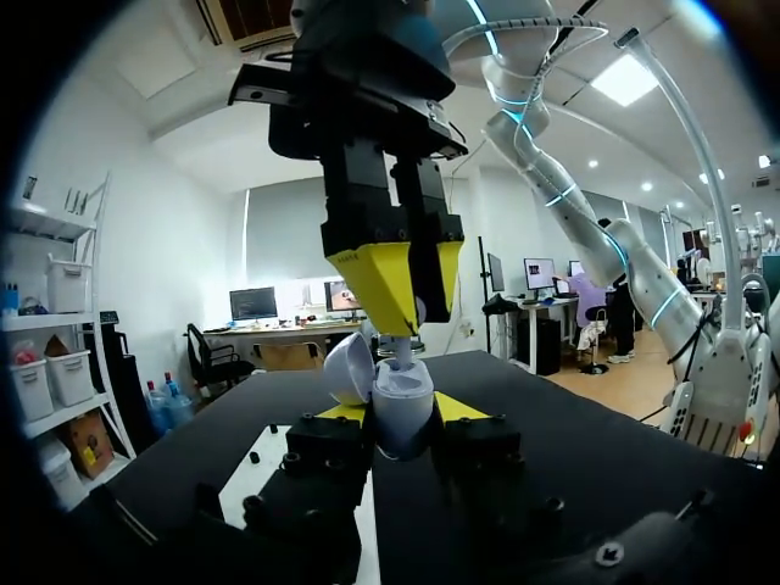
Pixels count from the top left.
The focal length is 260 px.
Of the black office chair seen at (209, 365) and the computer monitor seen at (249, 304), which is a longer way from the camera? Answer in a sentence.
Of the black office chair seen at (209, 365) and the computer monitor seen at (249, 304), the more distant from the viewpoint is the computer monitor.
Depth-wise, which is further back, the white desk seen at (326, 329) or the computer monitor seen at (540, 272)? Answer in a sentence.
Out of the white desk seen at (326, 329) and the computer monitor seen at (540, 272), the one further from the camera is the computer monitor.
